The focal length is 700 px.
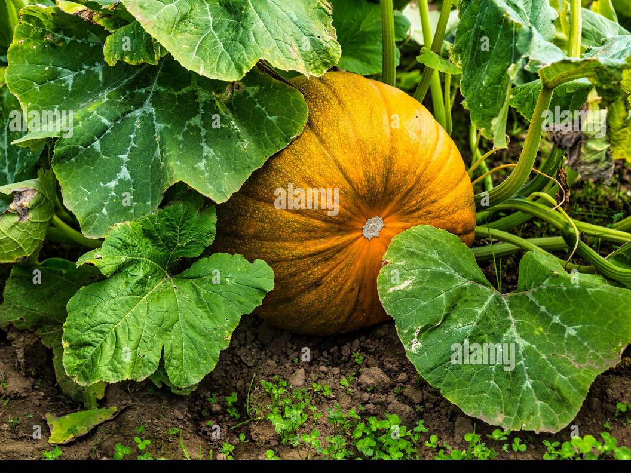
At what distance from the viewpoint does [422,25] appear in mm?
2905

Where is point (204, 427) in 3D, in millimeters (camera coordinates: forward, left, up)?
(2222, 351, -604)

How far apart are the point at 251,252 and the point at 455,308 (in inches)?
26.5

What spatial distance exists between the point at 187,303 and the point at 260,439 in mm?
475

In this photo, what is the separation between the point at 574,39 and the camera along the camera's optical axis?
2.26 meters

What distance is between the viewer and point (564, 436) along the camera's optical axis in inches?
81.0

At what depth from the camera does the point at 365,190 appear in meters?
2.26

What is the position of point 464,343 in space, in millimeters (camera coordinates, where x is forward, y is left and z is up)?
(2065, -437, -313)

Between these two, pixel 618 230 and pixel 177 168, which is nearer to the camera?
pixel 177 168

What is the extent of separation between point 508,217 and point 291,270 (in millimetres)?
957

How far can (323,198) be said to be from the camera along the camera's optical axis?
7.32ft

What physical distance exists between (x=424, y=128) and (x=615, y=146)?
2.17ft

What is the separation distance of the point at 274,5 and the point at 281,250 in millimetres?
759

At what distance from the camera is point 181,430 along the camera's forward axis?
2173mm

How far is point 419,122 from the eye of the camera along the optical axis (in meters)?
2.36

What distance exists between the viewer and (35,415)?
89.8 inches

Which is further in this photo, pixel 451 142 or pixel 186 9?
pixel 451 142

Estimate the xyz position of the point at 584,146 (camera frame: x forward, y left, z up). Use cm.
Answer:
(286, -109, 37)

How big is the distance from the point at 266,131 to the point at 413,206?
55cm

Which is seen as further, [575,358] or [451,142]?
[451,142]

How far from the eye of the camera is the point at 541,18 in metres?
2.19
